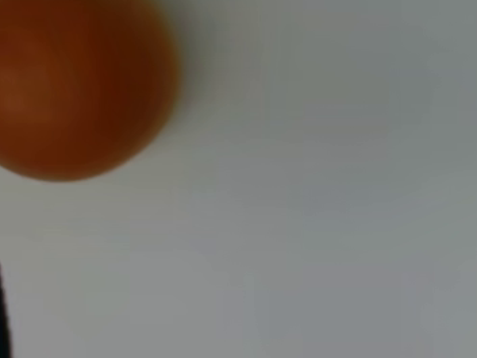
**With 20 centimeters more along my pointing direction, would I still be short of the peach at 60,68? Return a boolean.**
False

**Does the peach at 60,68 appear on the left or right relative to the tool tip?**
Left.

